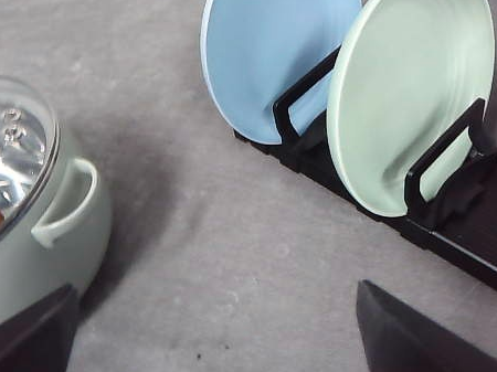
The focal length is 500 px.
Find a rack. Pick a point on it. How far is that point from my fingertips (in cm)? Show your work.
Where the fingertips would meet: at (220, 299), depth ~ 12.3 cm
Rack: at (480, 224), depth ~ 42.7 cm
Ahead = object depth - fingertip depth = 42.7 - 12.3 = 30.4 cm
Right of the fingertips ~ 22.4 cm
Down from the fingertips ~ 0.9 cm
Total distance = sqrt(ahead**2 + right**2 + down**2) = sqrt(30.4**2 + 22.4**2 + 0.9**2) = 37.8 cm
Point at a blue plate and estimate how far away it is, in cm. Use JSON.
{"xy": [285, 3], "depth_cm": 48.8}
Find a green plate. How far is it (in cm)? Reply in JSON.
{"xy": [414, 62], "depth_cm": 41.8}
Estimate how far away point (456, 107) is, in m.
0.45
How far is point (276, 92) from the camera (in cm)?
51.4
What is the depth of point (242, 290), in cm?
43.7
